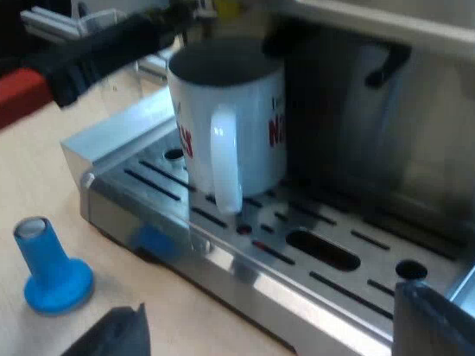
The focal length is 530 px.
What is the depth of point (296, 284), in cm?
32.9
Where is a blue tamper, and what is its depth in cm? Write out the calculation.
Position in the image: (50, 266)
Endpoints: (47, 218), (63, 313)
Size in pixels = √((63 - 47)² + (313 - 218)²) = 96 px
True size ≈ 7.2 cm
Depth = focal length × true size / size in pixels = 530 × 7.2 / 96 = 39.8 cm
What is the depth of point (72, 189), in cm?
51.0
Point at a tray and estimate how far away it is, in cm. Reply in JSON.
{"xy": [319, 257], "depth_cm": 35.8}
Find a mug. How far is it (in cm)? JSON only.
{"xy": [233, 118], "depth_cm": 33.2}
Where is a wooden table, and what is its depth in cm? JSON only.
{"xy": [26, 344], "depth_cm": 37.8}
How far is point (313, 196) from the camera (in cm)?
39.3
